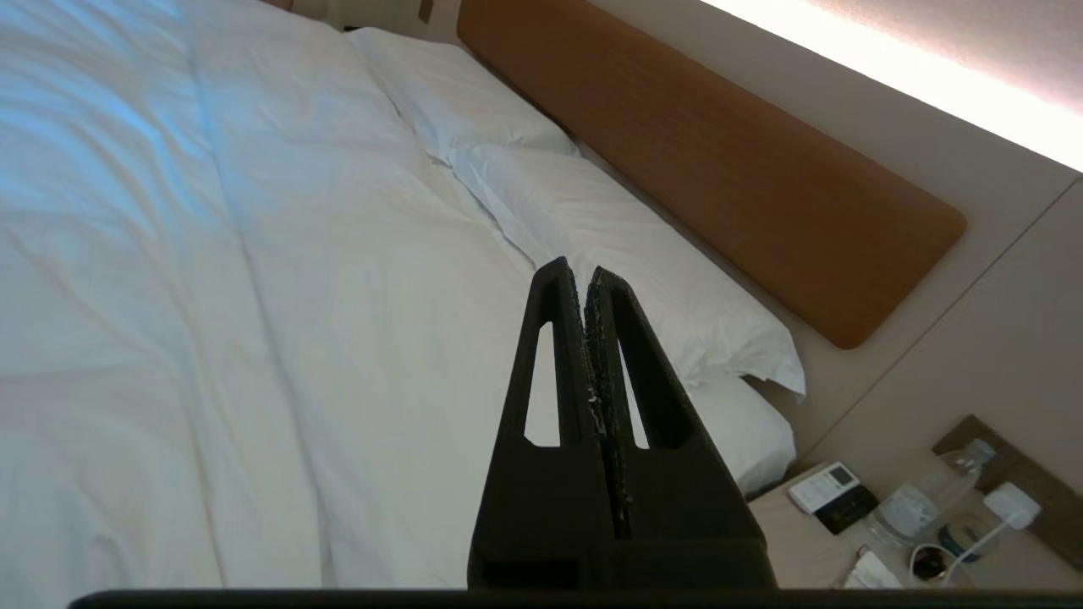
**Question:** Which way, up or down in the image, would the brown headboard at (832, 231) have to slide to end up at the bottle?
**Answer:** down

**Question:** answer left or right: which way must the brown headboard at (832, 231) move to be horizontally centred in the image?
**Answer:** left

